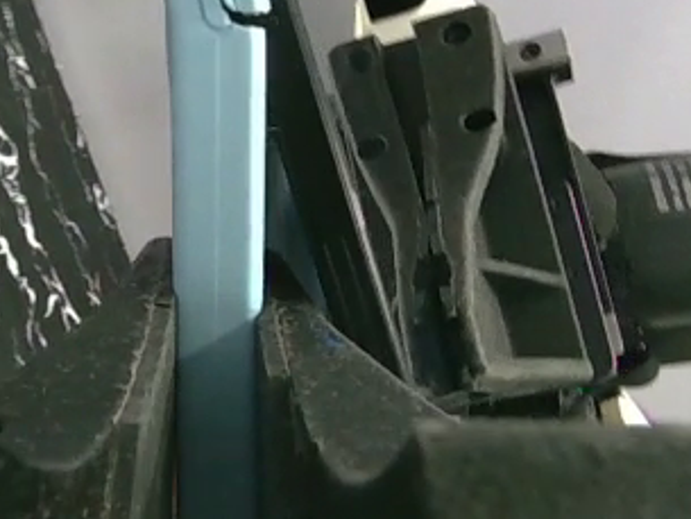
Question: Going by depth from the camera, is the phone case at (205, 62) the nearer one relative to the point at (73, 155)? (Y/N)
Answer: Y

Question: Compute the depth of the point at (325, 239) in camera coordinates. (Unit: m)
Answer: 0.137 m

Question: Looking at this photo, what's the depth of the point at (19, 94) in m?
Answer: 0.633 m

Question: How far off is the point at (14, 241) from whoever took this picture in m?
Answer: 0.592 m

